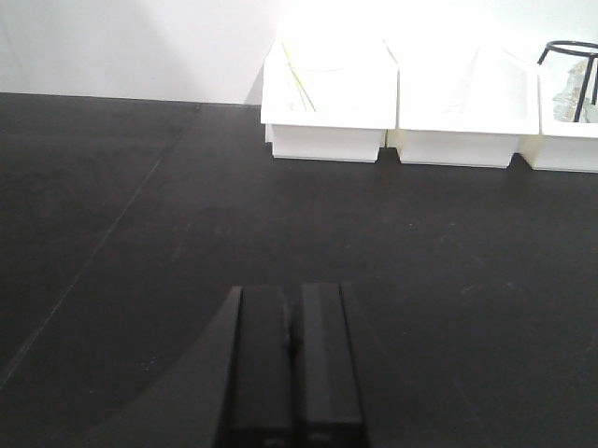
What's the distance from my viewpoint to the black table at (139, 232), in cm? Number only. 42.4
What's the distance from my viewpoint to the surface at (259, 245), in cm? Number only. 41.1
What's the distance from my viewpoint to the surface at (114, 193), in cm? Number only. 48.7
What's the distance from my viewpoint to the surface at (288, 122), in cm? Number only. 52.7
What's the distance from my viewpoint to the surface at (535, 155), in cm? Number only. 54.8
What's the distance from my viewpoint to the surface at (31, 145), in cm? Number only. 59.3
